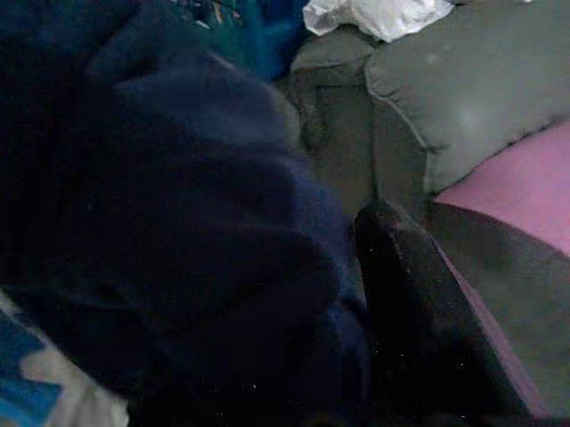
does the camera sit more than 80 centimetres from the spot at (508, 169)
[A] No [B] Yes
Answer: A
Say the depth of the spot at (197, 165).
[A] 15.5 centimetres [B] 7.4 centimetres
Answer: B
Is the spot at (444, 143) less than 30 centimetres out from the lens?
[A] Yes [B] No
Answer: B
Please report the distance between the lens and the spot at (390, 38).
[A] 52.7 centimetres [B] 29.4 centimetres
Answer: A
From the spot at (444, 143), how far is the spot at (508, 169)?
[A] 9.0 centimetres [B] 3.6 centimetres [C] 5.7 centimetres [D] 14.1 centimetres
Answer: A
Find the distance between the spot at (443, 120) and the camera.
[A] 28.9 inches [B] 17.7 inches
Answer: B
